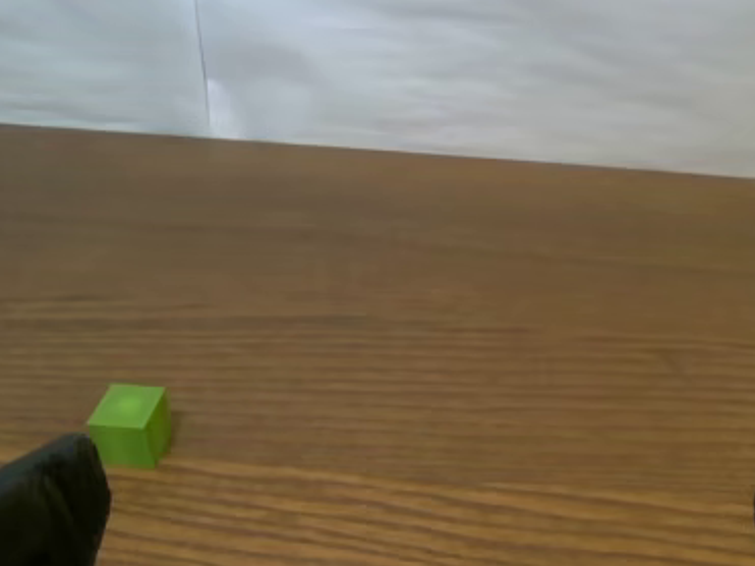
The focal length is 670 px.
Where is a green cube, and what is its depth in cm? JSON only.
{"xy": [131, 416], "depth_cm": 30.5}
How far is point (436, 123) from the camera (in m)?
0.623
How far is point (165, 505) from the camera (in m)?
0.292
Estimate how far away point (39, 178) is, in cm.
55.6
